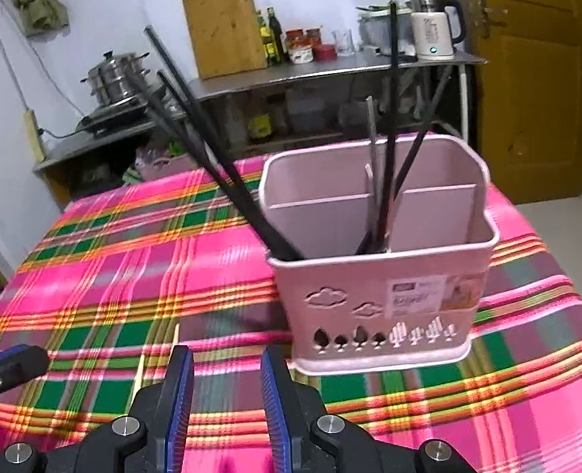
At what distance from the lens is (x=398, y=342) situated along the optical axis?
246mm

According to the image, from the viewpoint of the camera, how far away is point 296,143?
5.229 ft

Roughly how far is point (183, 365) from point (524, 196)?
1887mm

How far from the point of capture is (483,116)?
129.3 cm

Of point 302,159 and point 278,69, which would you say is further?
point 278,69

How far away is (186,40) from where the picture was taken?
1.43 m

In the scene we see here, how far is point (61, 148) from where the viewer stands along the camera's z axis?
1280 millimetres

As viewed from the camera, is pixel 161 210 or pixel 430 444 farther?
pixel 161 210

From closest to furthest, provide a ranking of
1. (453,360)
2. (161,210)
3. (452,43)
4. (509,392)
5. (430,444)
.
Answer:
(430,444) < (509,392) < (453,360) < (161,210) < (452,43)

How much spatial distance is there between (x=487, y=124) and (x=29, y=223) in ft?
6.46

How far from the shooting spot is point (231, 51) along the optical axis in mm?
1423

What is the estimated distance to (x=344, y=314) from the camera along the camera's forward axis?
230mm

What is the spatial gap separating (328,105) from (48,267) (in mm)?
1353

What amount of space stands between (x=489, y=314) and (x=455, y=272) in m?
0.11

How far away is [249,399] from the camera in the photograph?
0.25 metres

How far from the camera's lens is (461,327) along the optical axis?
0.23 metres

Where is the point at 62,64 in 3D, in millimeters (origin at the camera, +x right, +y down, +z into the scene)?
(-1108, -925, 1399)

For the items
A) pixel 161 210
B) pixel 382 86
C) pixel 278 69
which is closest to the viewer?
pixel 161 210

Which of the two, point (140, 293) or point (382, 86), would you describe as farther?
point (382, 86)

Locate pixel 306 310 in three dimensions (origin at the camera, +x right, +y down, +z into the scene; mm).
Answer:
(11, 47, 230)

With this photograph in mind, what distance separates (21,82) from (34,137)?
282 millimetres

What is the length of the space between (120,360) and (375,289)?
0.25m

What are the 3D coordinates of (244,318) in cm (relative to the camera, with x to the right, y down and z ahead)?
(-4.2, 7.6, 32.3)
